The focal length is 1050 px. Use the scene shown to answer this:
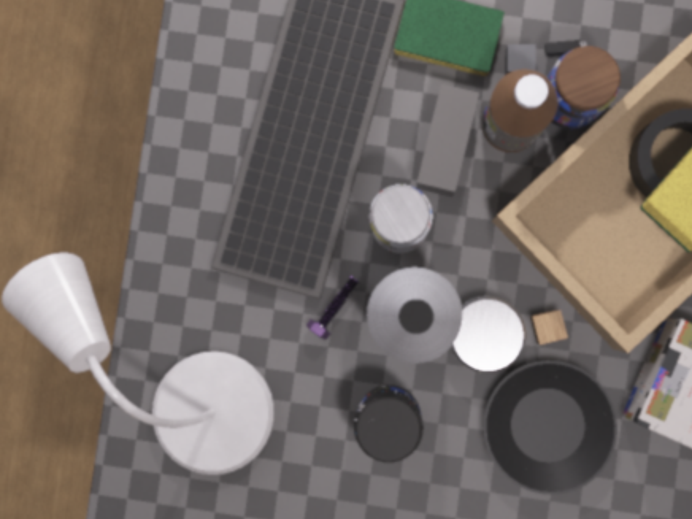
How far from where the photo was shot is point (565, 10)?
1.207 m

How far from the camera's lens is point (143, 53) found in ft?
7.059

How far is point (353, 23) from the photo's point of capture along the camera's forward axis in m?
1.202

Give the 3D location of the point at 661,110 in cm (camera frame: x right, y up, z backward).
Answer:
(35.9, 17.0, -119.5)

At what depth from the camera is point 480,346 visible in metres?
1.162

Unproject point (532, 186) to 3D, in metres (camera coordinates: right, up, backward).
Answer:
(0.200, 0.078, -1.127)

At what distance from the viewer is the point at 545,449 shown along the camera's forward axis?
3.887ft

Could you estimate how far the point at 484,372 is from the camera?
1.164 meters

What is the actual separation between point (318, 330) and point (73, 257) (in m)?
0.317

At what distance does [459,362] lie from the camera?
47.14 inches

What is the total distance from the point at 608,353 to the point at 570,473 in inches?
5.57

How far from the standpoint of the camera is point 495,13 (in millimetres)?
1184

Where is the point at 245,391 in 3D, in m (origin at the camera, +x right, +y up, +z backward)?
(-0.113, -0.148, -1.190)

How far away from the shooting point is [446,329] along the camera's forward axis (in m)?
0.943
